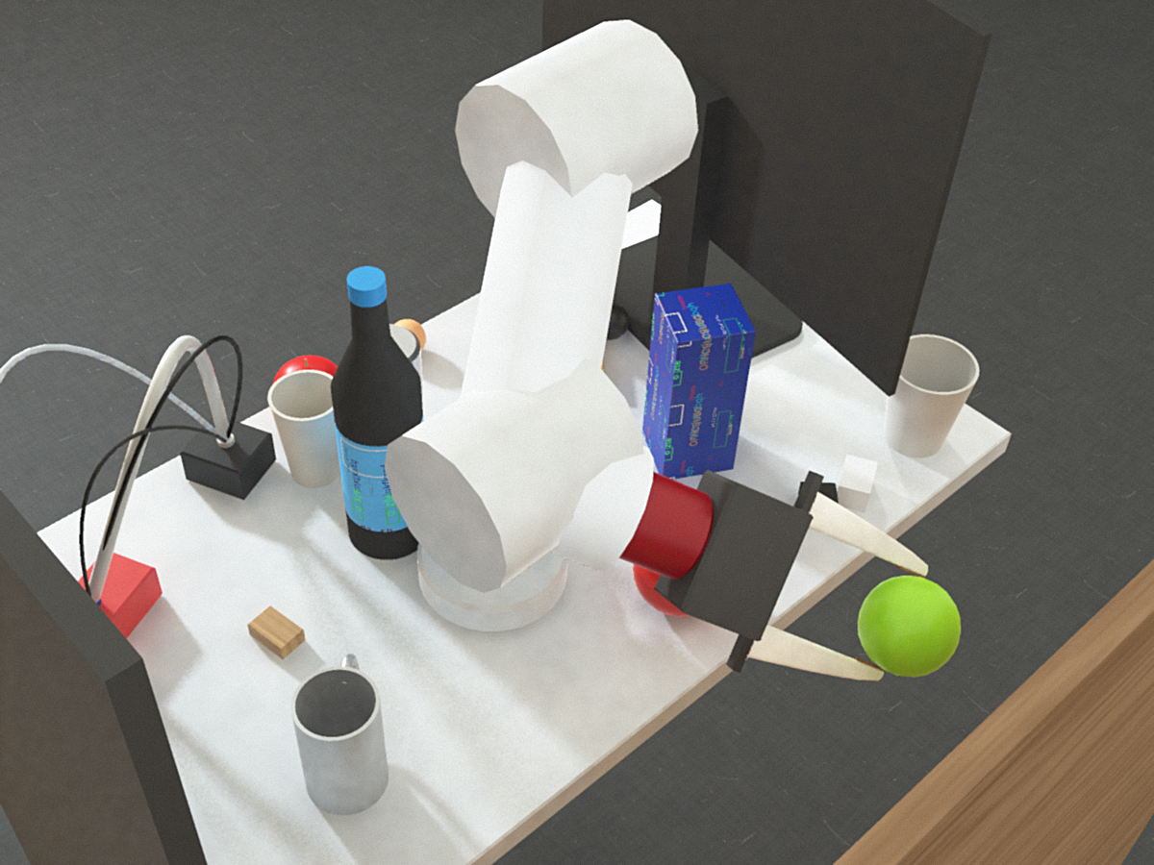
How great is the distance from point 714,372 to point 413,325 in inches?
13.82

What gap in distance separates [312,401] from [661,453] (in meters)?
0.337

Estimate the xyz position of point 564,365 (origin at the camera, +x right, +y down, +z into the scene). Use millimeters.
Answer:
(-7, -38, 808)

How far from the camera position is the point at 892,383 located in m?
1.307

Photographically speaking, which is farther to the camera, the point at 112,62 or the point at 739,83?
the point at 112,62

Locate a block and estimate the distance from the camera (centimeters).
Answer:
(856, 482), 135.0 centimeters

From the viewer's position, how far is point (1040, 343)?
8.570 feet

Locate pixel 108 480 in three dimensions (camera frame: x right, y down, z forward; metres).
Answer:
(-0.760, 0.077, 2.298)

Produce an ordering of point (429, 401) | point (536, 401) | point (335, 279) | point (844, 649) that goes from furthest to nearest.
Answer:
point (335, 279) > point (844, 649) > point (429, 401) > point (536, 401)

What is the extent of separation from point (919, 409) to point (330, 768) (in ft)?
2.136

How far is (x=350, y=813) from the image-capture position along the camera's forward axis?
3.664 ft

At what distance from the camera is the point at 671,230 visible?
148.4 cm

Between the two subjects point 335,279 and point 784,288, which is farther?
point 335,279

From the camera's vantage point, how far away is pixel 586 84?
83.7 cm

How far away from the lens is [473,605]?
1.224 meters

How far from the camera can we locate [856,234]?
4.165ft

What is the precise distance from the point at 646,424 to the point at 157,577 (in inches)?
19.08

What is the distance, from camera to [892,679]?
2076mm
